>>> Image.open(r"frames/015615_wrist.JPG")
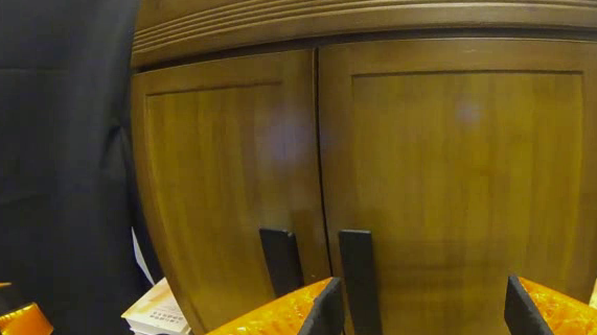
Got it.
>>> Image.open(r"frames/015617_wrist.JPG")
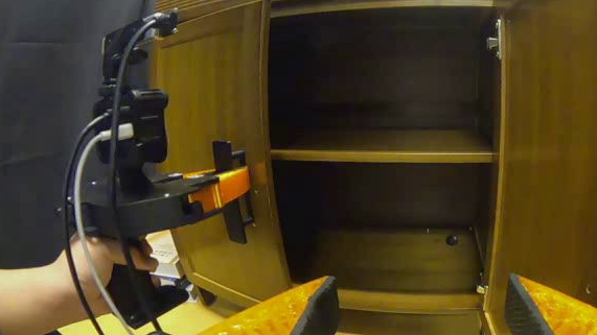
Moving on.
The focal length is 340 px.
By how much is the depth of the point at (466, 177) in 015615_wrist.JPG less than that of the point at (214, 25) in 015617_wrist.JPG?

11.2 centimetres

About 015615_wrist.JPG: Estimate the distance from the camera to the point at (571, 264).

about 23.3 centimetres

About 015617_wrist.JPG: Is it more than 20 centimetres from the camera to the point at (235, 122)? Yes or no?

yes

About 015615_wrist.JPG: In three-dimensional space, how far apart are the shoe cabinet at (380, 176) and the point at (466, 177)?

about 7.8 centimetres

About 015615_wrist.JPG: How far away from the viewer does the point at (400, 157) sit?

about 28.5 centimetres

